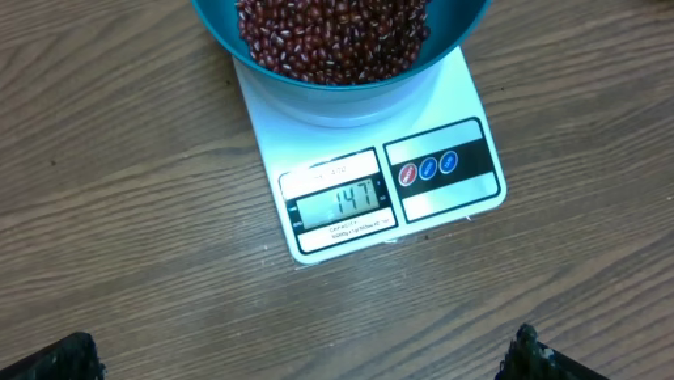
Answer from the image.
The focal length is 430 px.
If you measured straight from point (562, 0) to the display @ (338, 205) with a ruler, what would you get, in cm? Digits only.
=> 23.3
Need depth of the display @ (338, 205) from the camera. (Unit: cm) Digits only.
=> 28.4
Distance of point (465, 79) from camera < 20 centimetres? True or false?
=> false
